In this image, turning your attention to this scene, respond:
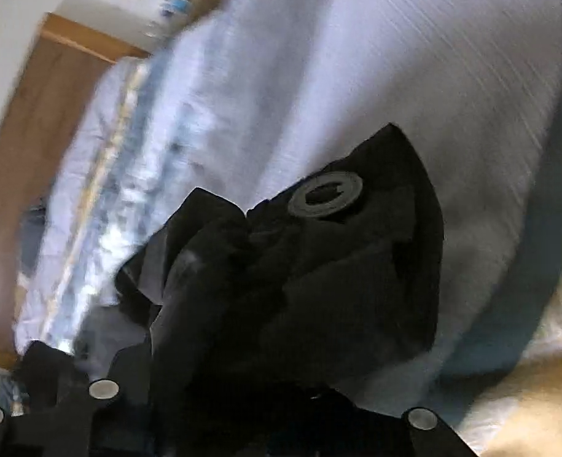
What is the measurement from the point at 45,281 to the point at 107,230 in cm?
88.4

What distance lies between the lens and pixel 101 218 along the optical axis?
2.693 feet

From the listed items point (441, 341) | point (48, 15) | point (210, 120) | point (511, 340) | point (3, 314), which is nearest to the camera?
point (511, 340)

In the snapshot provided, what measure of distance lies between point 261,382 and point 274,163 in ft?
0.631

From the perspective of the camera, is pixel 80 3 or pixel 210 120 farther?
pixel 80 3

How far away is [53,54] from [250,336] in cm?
180.6

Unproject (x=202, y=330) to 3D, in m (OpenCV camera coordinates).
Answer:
(-0.016, 0.022, 0.079)

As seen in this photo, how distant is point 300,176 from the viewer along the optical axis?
22.5 centimetres

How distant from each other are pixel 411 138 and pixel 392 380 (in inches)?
4.17

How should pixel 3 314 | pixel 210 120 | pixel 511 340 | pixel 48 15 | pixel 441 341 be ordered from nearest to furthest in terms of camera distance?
pixel 511 340 → pixel 441 341 → pixel 210 120 → pixel 48 15 → pixel 3 314

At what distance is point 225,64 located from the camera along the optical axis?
1.315 feet

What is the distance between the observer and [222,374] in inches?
2.99

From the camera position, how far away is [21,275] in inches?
58.06

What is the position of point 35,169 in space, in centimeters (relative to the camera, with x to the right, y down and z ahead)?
(-110.7, -27.3, 145.2)

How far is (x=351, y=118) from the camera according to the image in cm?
20.6

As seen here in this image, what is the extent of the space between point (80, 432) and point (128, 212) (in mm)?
571

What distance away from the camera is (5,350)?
1.570m

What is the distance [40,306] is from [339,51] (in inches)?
60.49

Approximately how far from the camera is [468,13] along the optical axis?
5.88 inches

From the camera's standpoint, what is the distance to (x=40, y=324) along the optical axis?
1.287 metres

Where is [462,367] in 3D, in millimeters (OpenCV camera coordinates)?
(66, 48, 118)

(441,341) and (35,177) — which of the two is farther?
(35,177)
